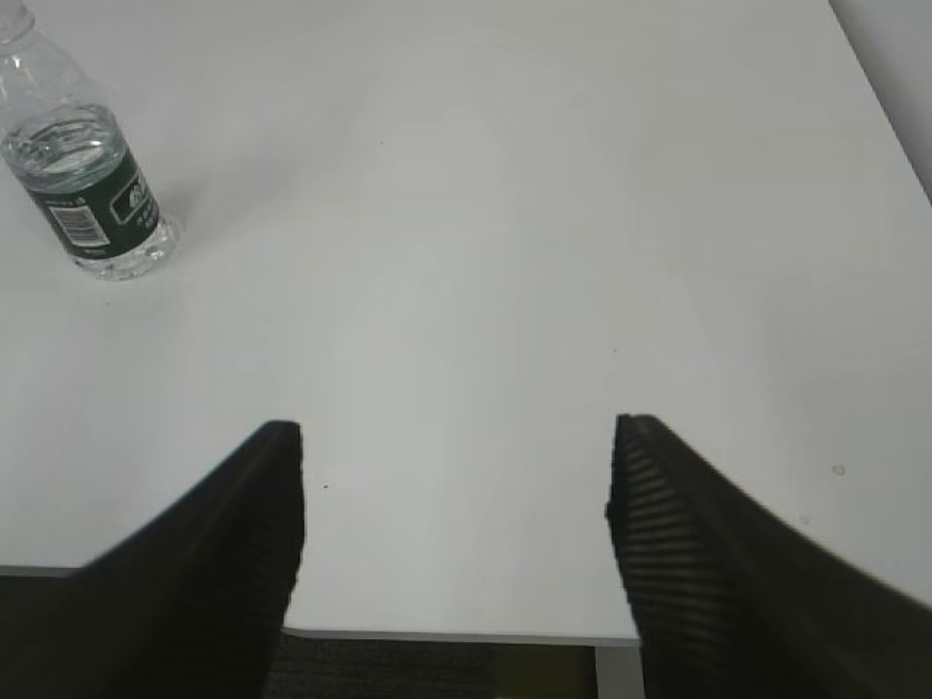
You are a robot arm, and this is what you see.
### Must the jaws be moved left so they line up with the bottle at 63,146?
Yes

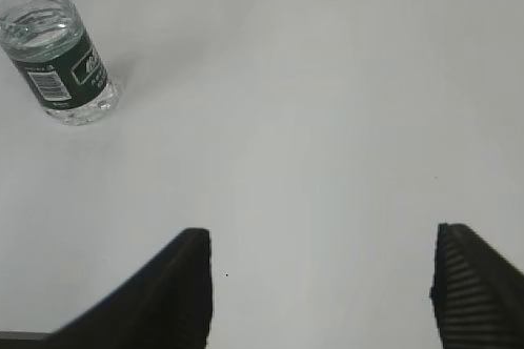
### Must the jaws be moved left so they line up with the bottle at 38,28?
Yes

